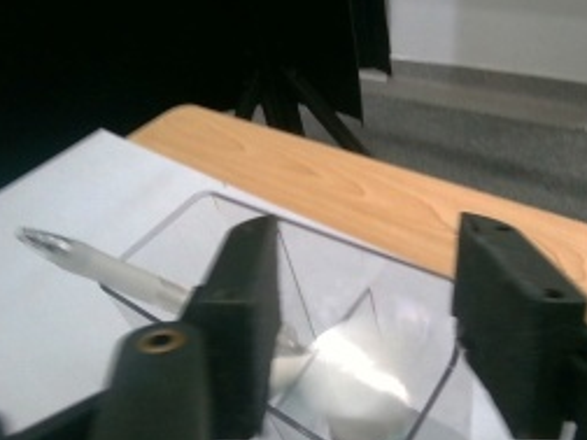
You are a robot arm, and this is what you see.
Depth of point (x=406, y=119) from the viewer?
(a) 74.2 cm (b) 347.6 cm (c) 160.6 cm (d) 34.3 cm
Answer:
c
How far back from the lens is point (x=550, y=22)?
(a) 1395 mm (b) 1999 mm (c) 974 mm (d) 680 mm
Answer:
a
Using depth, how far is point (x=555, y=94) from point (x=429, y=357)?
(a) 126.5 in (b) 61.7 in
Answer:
b
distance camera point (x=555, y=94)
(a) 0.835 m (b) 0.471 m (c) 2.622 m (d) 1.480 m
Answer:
d
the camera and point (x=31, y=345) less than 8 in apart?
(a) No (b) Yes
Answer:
a
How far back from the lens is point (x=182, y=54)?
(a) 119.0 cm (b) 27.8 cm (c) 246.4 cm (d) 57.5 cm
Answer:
a
